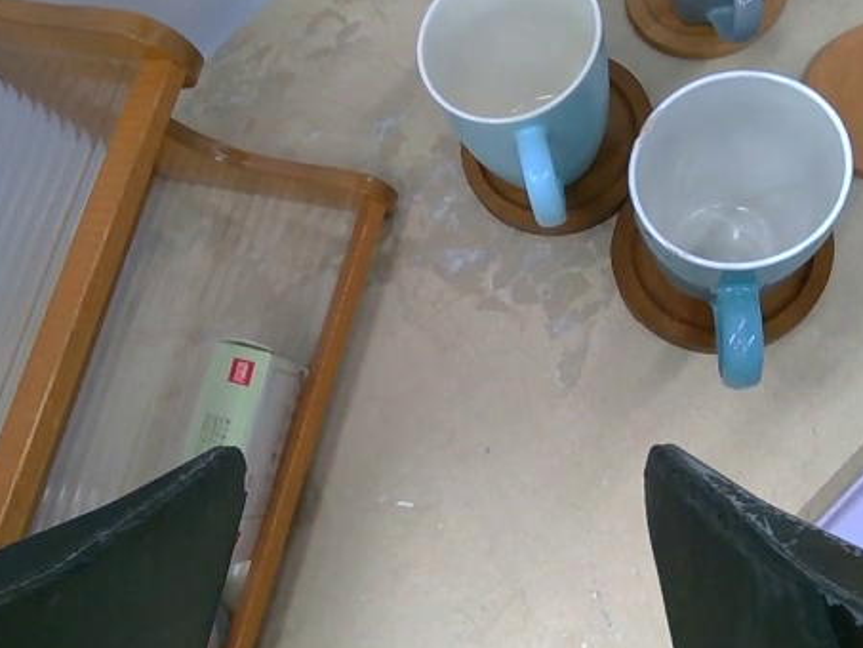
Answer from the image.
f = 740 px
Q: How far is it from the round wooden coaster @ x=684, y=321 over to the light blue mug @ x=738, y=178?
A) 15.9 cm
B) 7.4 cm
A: B) 7.4 cm
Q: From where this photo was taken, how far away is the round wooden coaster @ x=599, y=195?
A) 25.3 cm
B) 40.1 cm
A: B) 40.1 cm
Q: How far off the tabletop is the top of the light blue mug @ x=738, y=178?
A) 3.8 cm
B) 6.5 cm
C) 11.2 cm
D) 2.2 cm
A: C) 11.2 cm
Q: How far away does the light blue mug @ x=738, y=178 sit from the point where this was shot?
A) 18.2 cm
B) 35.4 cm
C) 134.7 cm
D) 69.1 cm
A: B) 35.4 cm
